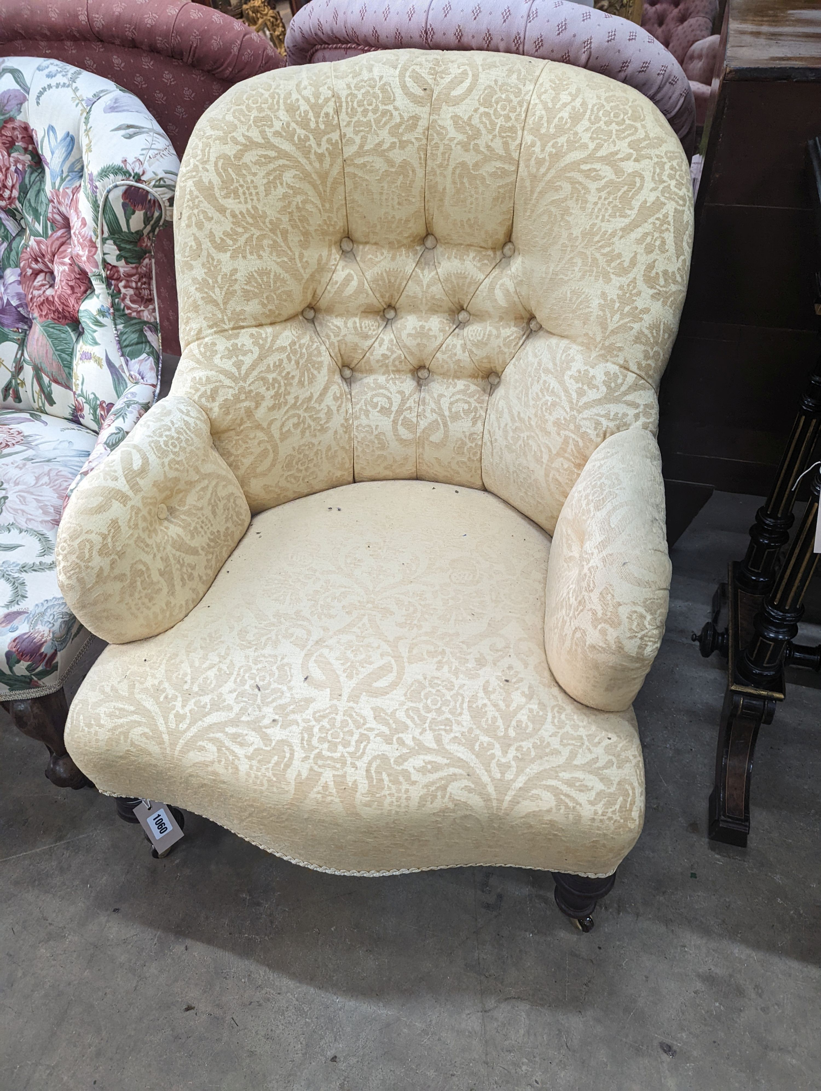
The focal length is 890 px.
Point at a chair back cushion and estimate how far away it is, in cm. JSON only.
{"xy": [430, 273], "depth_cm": 114.0}
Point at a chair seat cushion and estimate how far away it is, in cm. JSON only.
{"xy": [372, 695], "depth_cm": 92.8}
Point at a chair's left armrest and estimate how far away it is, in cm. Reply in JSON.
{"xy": [609, 574], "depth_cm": 87.0}
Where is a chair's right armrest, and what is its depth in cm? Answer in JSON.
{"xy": [149, 526], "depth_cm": 98.9}
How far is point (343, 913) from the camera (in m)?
1.142
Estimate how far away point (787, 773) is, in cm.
128.2
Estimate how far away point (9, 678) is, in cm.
105.1
